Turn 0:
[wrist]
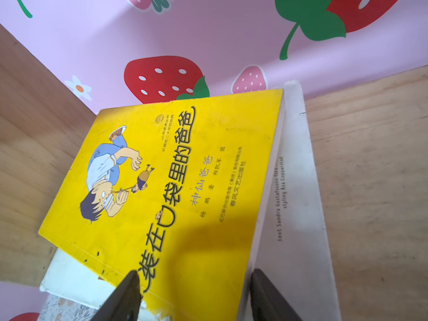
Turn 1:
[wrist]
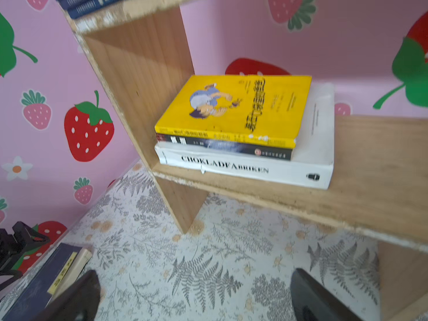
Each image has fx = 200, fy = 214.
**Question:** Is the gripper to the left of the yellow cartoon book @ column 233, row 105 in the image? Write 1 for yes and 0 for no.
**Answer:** 1

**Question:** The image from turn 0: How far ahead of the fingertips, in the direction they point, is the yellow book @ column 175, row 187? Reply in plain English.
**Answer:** Around 51 millimetres to go.

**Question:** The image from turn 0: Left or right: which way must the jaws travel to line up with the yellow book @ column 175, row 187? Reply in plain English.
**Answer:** I'm going with left.

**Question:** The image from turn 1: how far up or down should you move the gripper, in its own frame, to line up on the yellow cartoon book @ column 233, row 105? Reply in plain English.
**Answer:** It's 37 millimetres up.

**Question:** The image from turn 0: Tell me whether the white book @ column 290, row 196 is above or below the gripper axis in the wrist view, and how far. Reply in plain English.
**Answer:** I'd say 18 millimetres up.

